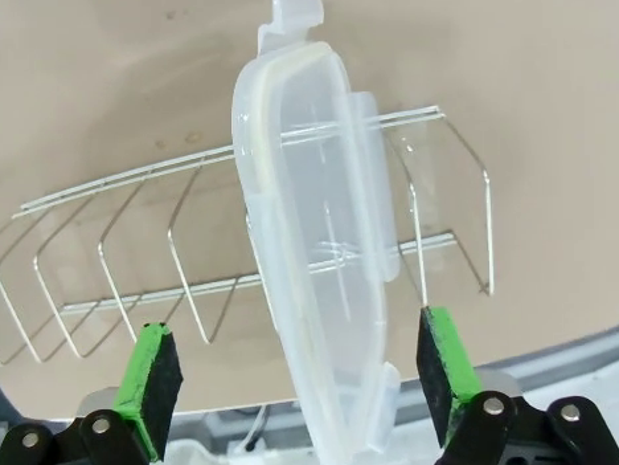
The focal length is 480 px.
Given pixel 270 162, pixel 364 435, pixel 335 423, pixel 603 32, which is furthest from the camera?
pixel 603 32

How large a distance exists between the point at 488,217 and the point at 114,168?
251mm

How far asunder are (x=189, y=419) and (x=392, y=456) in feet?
2.310

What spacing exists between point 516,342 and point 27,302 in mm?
399

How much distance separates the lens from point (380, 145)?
0.289 meters

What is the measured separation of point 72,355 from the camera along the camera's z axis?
369mm

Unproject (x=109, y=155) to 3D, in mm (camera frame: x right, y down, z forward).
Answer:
(-133, -51, 298)

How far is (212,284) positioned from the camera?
1.086 feet

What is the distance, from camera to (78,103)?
28.4 centimetres

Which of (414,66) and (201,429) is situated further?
(201,429)

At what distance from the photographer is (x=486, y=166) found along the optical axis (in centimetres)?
29.7

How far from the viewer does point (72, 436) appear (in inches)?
3.64

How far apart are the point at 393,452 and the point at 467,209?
130.4 cm

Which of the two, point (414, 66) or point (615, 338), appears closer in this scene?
point (414, 66)

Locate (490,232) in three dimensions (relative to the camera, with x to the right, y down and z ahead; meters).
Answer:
(0.122, 0.000, 0.310)

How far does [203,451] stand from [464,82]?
1.545 meters

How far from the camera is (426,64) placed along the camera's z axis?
272 mm

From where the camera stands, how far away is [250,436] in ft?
4.951

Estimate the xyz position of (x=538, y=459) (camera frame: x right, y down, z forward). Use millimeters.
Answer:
(50, 50, 89)

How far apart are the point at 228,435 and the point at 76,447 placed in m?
1.622

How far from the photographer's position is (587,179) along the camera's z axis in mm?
298

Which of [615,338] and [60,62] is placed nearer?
[60,62]

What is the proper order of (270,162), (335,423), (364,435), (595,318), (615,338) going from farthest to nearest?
(615,338) → (595,318) → (364,435) → (335,423) → (270,162)
